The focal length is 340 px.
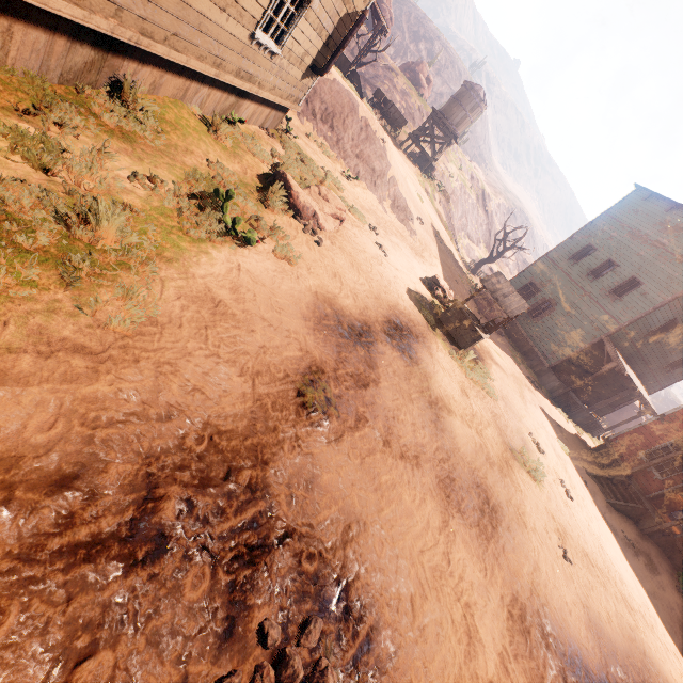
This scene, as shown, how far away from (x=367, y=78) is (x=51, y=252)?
43.2 metres

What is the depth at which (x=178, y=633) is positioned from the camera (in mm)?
2033

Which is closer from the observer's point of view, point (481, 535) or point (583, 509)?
point (481, 535)

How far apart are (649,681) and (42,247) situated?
11.1 m

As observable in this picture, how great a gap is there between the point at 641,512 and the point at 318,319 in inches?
616

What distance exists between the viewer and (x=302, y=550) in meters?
2.92

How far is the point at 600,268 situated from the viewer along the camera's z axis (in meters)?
20.8

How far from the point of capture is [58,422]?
222cm

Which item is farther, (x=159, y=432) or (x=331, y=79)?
(x=331, y=79)

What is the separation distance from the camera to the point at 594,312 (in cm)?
1958

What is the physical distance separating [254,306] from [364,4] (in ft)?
32.7

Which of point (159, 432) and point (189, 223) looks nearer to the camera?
point (159, 432)

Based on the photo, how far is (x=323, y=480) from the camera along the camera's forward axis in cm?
356

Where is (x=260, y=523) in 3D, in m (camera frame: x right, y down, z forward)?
(-0.66, 1.49, 2.80)

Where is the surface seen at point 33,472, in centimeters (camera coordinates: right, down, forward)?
(-180, 77, 200)

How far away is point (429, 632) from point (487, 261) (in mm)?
33708

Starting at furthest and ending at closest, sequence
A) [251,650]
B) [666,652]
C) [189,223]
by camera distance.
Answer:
[666,652] > [189,223] > [251,650]

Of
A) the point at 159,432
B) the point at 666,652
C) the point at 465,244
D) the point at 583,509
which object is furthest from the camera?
the point at 465,244

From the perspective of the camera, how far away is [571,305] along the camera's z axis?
68.2 feet

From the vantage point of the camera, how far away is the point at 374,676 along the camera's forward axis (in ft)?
8.91

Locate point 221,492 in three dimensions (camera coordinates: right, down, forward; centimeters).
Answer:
(-96, 121, 273)

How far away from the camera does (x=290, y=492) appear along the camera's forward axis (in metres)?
3.19

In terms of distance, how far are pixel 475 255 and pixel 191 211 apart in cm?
4234
